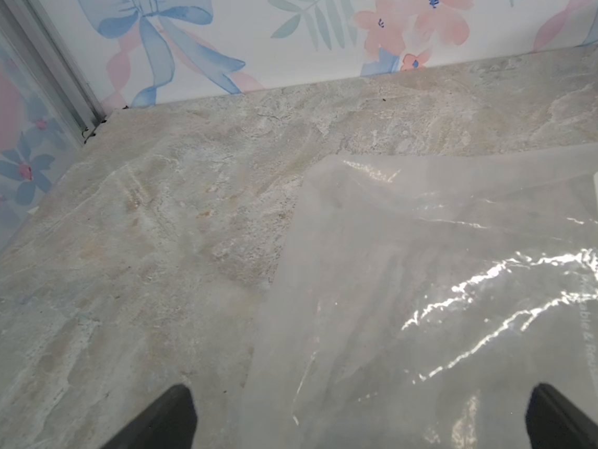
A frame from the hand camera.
Tell me whether the spot at pixel (x=383, y=409) is closer to the camera than the spot at pixel (x=178, y=187). Answer in JSON. -> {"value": true}
